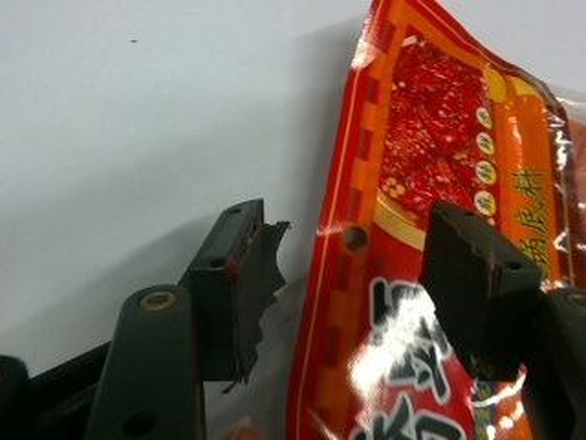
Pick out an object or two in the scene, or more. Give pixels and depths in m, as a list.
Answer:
- red sachet [398, 275]: 0.118 m

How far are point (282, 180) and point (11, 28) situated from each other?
0.348 ft

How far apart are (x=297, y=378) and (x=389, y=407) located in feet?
0.087

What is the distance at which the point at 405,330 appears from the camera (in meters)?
0.113

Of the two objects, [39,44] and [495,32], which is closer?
[39,44]

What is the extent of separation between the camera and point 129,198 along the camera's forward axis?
0.410ft

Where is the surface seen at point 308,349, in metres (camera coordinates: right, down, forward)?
(0.004, 0.034, 0.105)

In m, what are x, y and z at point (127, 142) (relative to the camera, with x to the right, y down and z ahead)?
(-0.054, -0.025, 0.131)

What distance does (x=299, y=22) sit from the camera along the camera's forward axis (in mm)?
161

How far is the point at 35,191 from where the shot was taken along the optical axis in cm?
12.1

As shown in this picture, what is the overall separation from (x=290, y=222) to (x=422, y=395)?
0.210ft

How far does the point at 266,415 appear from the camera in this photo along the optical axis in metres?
0.110

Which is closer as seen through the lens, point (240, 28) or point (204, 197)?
point (204, 197)

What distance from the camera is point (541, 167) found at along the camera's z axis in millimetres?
140

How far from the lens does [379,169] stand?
0.411ft

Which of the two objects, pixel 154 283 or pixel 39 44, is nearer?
pixel 154 283

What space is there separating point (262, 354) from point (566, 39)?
20.5 centimetres

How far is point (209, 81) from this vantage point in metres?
0.145
